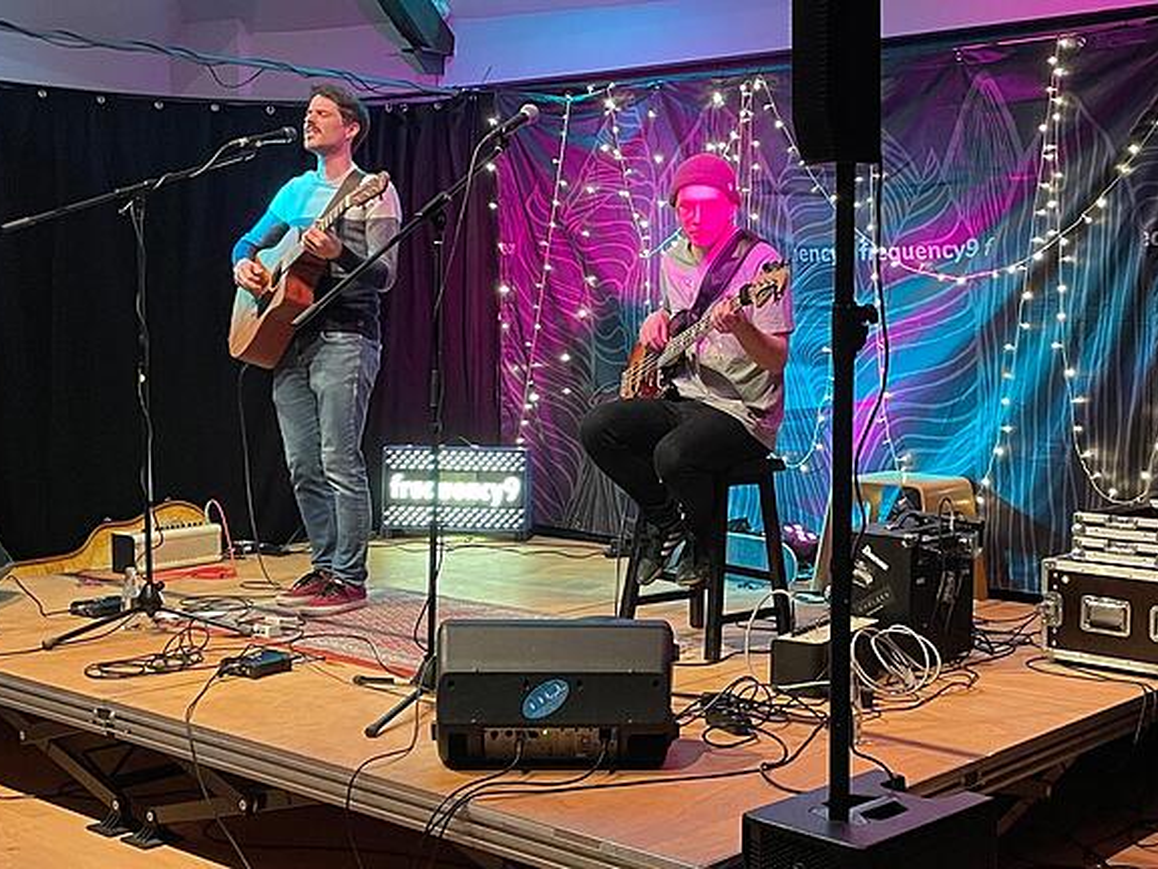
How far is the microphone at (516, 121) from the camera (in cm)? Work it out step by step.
Opposite edges: (486, 135), (538, 109)
Real span parallel to the image plane ~ 12.3 cm
Span in pixels = sqrt((538 - 486)**2 + (135 - 109)**2) = 58 px
Focal length ~ 1550 px
Distance from the camera = focal length * real span / span in pixels = 1550 * 12.3 / 58 = 328.7 cm
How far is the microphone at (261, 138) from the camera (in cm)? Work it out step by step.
Opposite edges: (224, 144), (298, 134)
Real span parallel to the image plane ~ 19.8 cm
Span in pixels = sqrt((298 - 224)**2 + (144 - 134)**2) = 75 px
Distance from the camera = focal length * real span / span in pixels = 1550 * 19.8 / 75 = 409.2 cm
